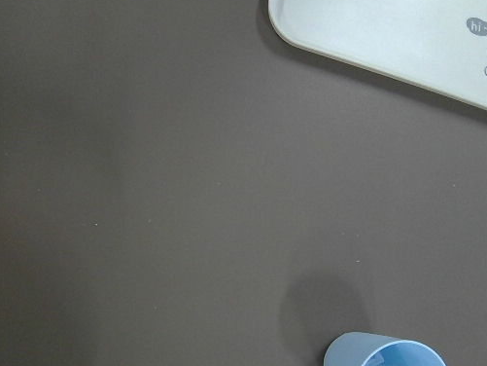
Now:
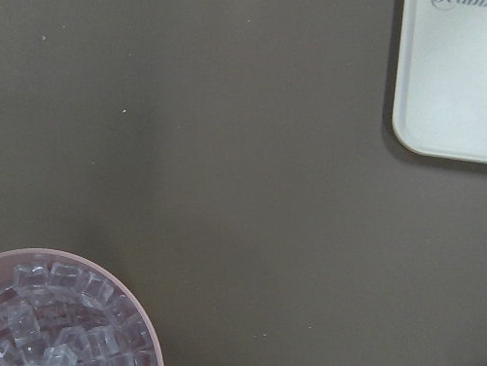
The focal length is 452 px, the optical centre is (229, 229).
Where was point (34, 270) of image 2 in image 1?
out of view
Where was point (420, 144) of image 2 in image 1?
[295, 35]
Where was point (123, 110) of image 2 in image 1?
out of view
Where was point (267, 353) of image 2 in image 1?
[96, 244]
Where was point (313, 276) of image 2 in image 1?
[159, 165]
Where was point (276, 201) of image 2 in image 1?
[126, 74]
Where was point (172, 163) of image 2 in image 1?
[2, 6]
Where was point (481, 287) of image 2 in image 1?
[332, 197]
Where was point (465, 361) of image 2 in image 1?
[304, 269]
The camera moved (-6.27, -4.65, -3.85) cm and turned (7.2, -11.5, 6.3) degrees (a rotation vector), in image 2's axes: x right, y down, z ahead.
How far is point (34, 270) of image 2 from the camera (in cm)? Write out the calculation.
Same point in image 1: out of view, so can't triangulate
Estimated depth ~ 34.9 cm
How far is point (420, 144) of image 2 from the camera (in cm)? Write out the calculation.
Same point in image 1: (295, 35)
Lens distortion: small
Without the rotation = (295, 35) rotated by (-7.2, 11.5, -6.3) degrees = (367, 81)
Parallax in y = 81 - 144 = -63 px
Pixels from centre = 81 - 229 = -148 px
Depth = (focal length * move down - pixels from centre * move ahead) / parallax = (452 * (-4.65) - (-148) * (-3.85)) / (-63) = (-2101.8 - 569.8) / (-63) = -2671.6 / (-63) = 42.4 cm
